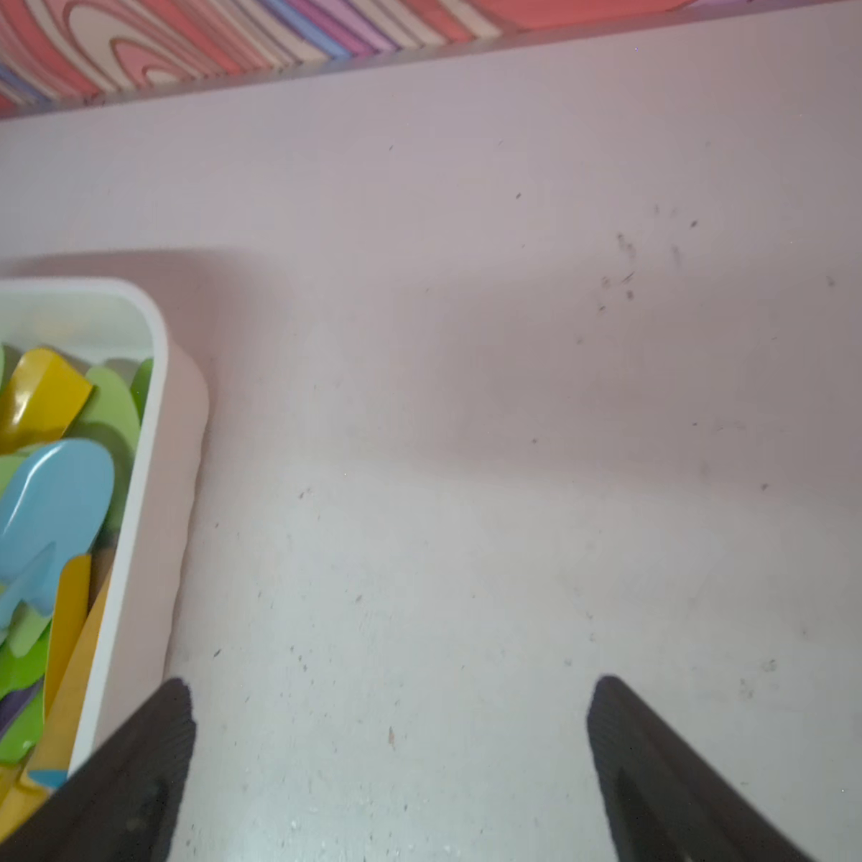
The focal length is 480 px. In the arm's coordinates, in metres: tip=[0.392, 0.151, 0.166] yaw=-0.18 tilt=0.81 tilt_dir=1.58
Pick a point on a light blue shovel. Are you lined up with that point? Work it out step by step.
Light blue shovel: at (51, 508)
Spot straight below the gripper: (453, 646)
Offset right in the image: about -0.230 m
Offset up in the image: about 0.066 m
Image right, in the arm's axes = (cos(yaw), sin(yaw)) = (cos(-0.18), sin(-0.18)) = (0.984, -0.179)
Image up, in the arm's axes = (-sin(yaw), cos(yaw)) = (0.179, 0.984)
Move = offset right * image right + offset up * image up = -0.230 * (0.984, -0.179) + 0.066 * (0.179, 0.984) = (-0.215, 0.106) m
New position = tip + move = (0.392, 0.151) + (-0.215, 0.106) = (0.177, 0.257) m
Length of the move = sqrt((-0.215)^2 + 0.106^2) = 0.240 m
Lined up (within 0.02 m)? 0.240 >= 0.02, so no
